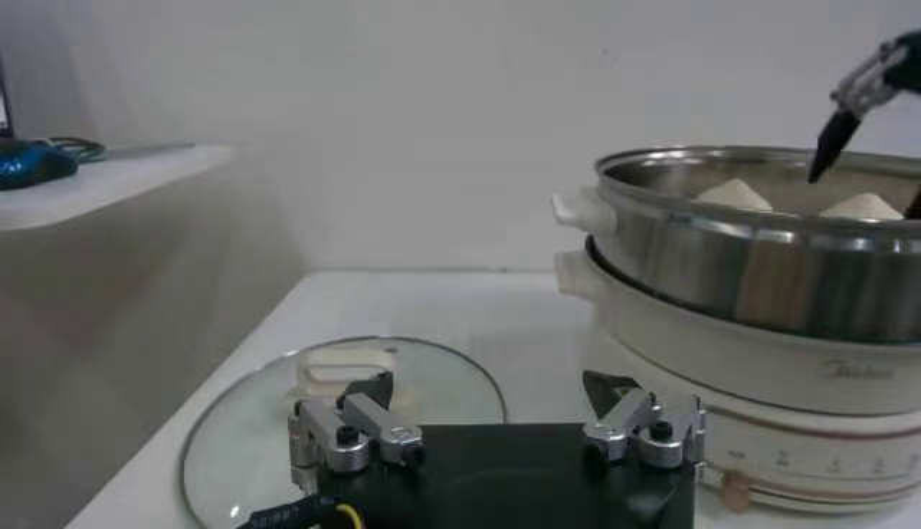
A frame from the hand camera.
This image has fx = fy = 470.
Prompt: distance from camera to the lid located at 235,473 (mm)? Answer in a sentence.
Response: The distance between the camera and the lid located at 235,473 comes out to 378 millimetres.

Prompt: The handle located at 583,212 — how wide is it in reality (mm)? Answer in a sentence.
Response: The width of the handle located at 583,212 is 47 millimetres.

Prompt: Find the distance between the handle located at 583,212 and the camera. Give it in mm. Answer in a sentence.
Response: The distance between the lens and the handle located at 583,212 is 372 millimetres.

